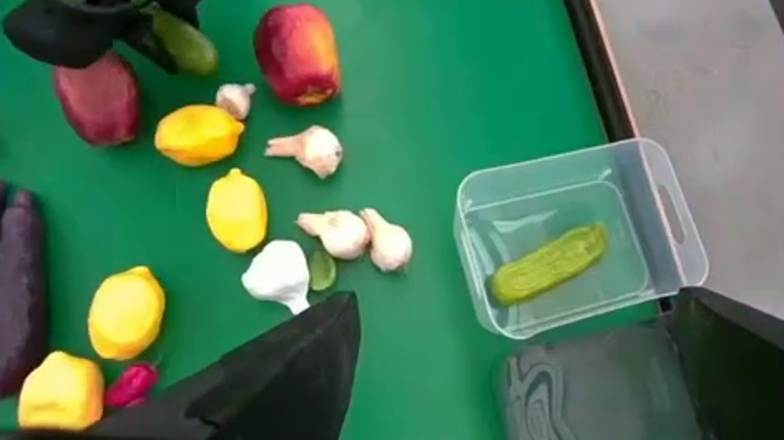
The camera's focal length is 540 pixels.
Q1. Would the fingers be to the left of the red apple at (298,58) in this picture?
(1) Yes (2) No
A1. 2

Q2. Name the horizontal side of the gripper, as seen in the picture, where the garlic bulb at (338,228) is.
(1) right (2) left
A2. 2

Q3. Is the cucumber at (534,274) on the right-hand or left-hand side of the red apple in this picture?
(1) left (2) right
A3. 2

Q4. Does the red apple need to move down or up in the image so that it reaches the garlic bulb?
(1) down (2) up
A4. 1

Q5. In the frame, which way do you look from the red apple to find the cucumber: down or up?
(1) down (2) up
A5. 1

